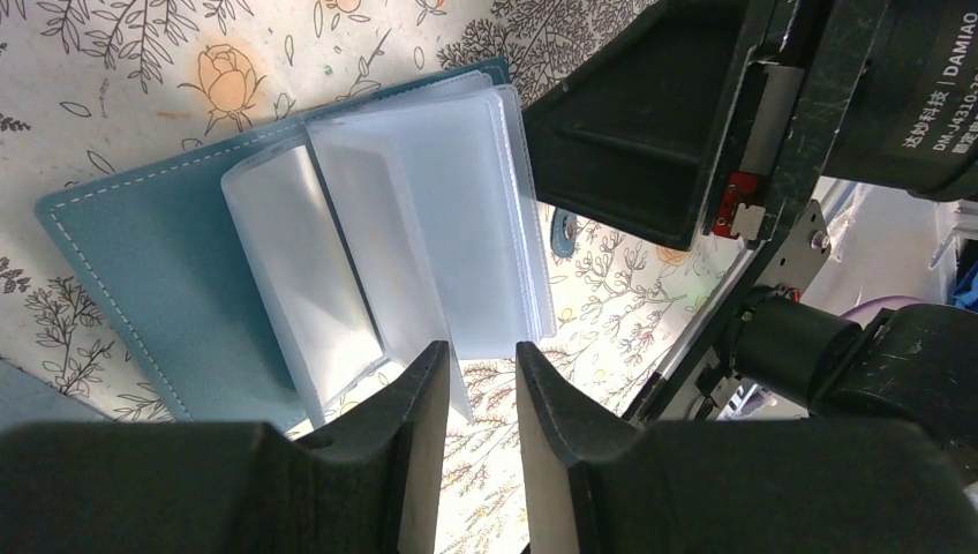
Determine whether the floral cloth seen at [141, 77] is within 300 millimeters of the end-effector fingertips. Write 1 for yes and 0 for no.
1
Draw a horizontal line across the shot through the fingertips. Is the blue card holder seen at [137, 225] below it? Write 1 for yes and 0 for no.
0
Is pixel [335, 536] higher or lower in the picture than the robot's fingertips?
lower
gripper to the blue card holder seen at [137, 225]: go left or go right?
left
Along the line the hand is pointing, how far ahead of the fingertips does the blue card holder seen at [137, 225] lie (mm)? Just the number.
27
